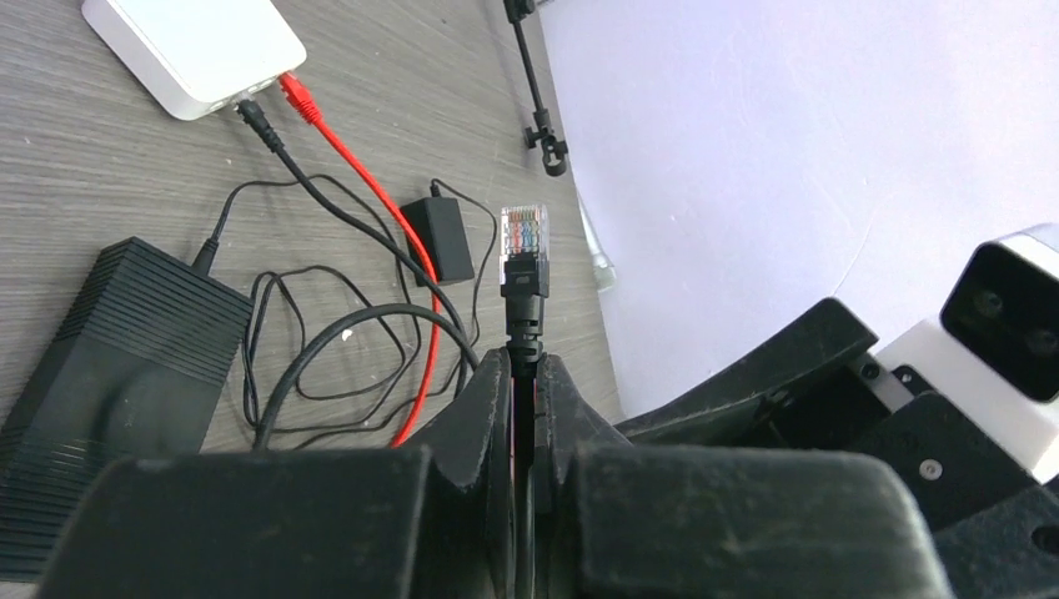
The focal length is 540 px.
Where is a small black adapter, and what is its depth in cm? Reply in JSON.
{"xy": [431, 212], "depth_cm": 44.4}
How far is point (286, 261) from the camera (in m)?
0.343
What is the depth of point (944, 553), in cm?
14.4
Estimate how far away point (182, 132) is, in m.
0.300
